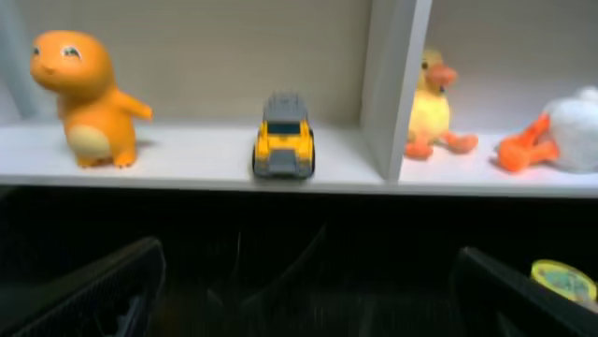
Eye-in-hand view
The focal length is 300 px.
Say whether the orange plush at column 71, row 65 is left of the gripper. Yes.
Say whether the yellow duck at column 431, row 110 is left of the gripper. No.
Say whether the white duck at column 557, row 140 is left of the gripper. No.
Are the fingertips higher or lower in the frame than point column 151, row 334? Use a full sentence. The fingertips are higher in the frame.
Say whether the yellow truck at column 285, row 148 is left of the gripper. Yes.
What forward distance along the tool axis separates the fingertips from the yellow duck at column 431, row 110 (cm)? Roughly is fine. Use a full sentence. The forward distance from the fingertips along the tool axis to the yellow duck at column 431, row 110 is 29 cm.
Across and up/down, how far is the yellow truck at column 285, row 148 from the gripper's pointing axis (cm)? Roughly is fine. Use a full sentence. To line the gripper up with the yellow truck at column 285, row 148 in its own frame, it should move 2 cm to the left and 4 cm down.
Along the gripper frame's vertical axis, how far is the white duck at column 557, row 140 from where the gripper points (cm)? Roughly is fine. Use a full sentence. The up/down move of the end effector in its own frame that lines it up with the white duck at column 557, row 140 is 4 cm down.
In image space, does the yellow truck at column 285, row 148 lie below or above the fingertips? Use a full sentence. The yellow truck at column 285, row 148 appears above the fingertips in the picture.
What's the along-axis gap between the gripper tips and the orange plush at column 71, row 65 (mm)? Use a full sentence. Along the tool axis, the orange plush at column 71, row 65 sits beyond the tool tip by 197 mm.
